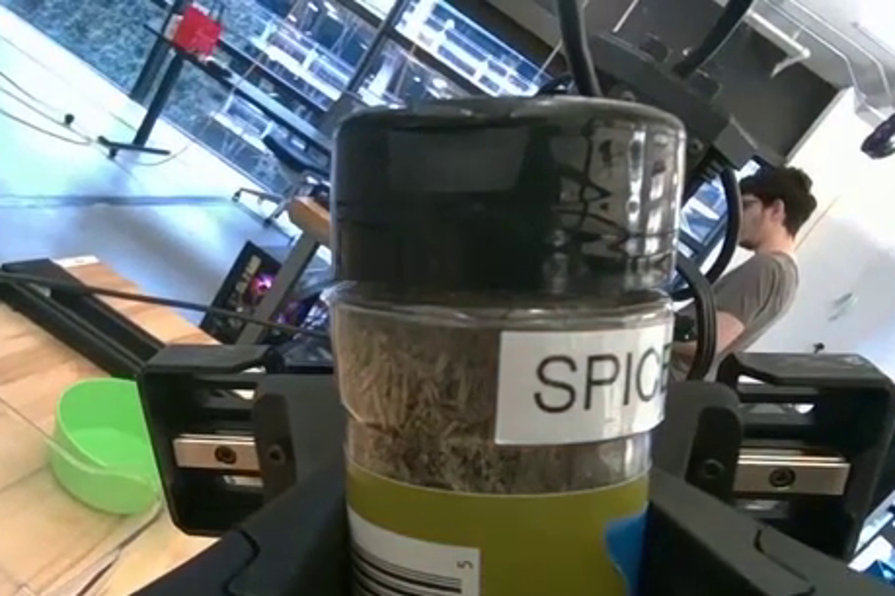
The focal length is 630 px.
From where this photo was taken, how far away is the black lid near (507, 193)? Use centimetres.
6 centimetres.
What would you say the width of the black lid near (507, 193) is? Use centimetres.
2 centimetres.
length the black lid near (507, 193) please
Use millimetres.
40 millimetres.
